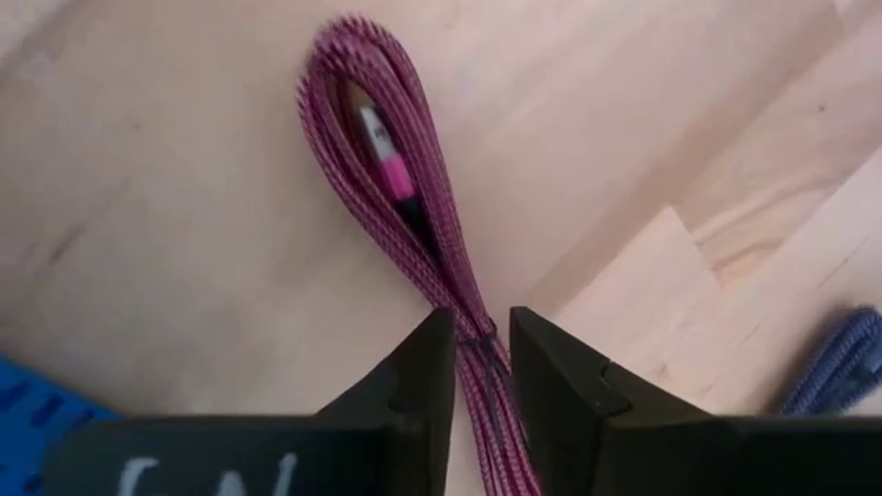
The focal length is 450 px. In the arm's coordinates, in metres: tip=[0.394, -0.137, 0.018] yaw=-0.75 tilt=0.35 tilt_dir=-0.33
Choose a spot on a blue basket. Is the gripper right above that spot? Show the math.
Blue basket: at (44, 412)
Spot straight below the gripper: (465, 311)
Offset right in the image ≈ -0.098 m
Offset up in the image ≈ -0.014 m
Image right, in the arm's axes = (cos(yaw), sin(yaw)) = (cos(-0.75), sin(-0.75)) = (0.732, -0.682)
Image up, in the arm's axes = (-sin(yaw), cos(yaw)) = (0.682, 0.732)
Move = offset right × image right + offset up × image up = -0.098 × (0.732, -0.682) + (-0.014) × (0.682, 0.732) = (-0.081, 0.057) m
Target = tip + move = (0.394, -0.137) + (-0.081, 0.057) = (0.313, -0.080) m
Distance to move = √((-0.081)² + 0.057²) = 0.099 m
Lined up (within 0.02 m)? 0.099 ≥ 0.02, so no
